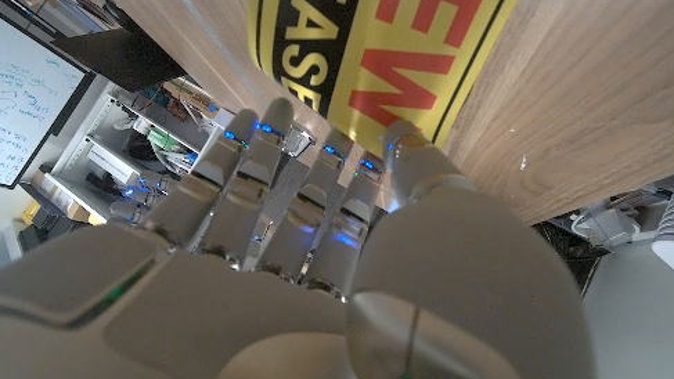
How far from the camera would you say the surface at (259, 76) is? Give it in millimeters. About 464 millimeters.
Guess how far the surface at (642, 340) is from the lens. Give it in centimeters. It's 125.0 centimeters away.
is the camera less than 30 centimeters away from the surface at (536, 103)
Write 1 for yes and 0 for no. 1
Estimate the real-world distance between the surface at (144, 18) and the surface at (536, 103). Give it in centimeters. They're about 59.9 centimeters apart.
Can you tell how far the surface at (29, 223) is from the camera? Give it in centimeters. It's 204.1 centimeters away.
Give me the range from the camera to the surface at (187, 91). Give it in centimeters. 193.6 centimeters from the camera.
